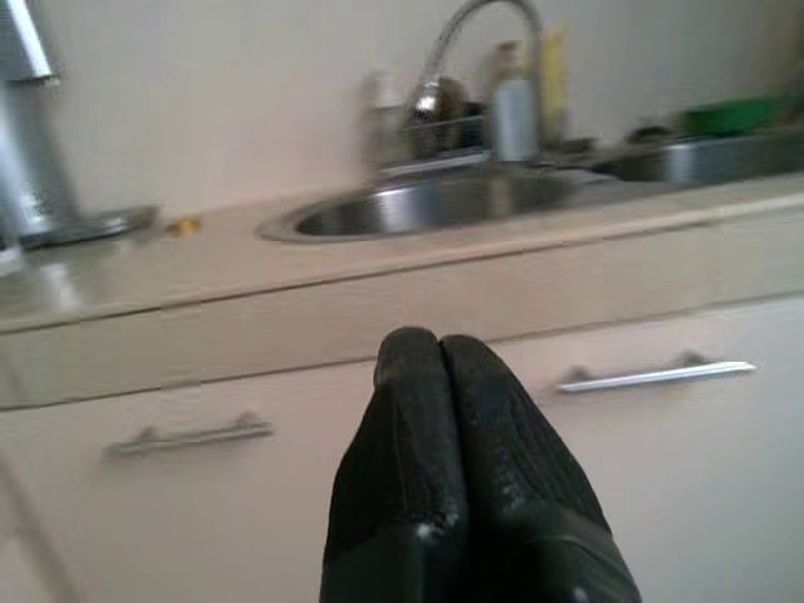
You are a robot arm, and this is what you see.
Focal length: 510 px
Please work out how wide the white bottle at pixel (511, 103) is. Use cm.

7.5 centimetres.

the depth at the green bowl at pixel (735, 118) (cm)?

79.8 centimetres.

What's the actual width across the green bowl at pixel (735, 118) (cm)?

5.1 centimetres.

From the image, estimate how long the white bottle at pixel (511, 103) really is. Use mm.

184 millimetres.

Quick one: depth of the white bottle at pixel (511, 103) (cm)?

80.6 centimetres.

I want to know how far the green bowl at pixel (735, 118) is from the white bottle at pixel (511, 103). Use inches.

13.9 inches.

